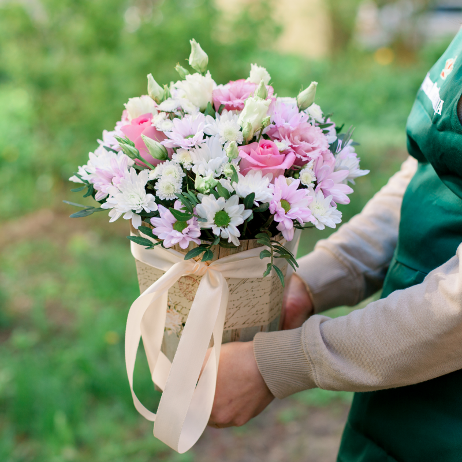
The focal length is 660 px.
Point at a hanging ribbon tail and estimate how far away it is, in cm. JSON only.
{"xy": [188, 366], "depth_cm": 78.5}
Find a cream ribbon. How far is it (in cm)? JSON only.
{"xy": [193, 339], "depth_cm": 78.5}
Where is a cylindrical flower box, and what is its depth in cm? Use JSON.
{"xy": [242, 298], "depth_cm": 81.6}
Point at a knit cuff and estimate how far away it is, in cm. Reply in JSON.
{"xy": [283, 362], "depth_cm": 78.3}
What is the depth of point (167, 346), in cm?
88.6
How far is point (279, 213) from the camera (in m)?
0.720
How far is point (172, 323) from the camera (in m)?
0.851
